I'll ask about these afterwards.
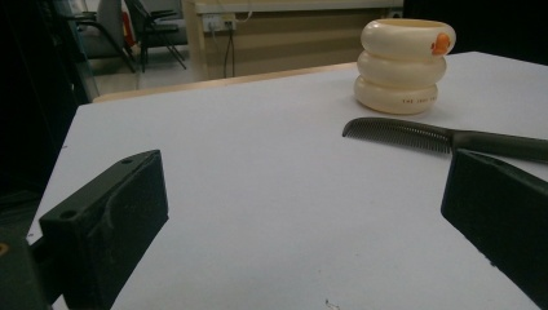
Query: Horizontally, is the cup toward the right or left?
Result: right
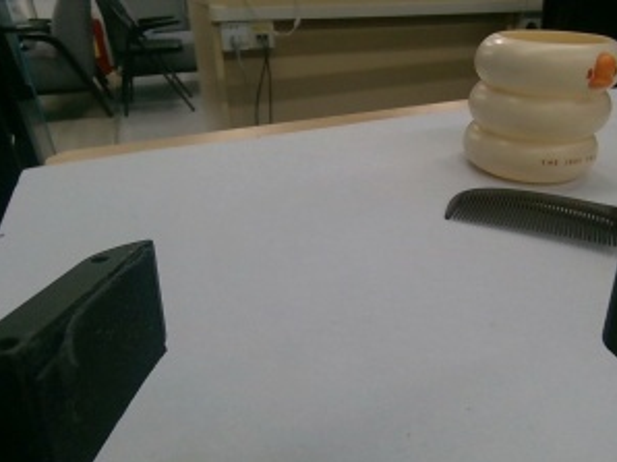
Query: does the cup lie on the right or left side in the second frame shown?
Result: right
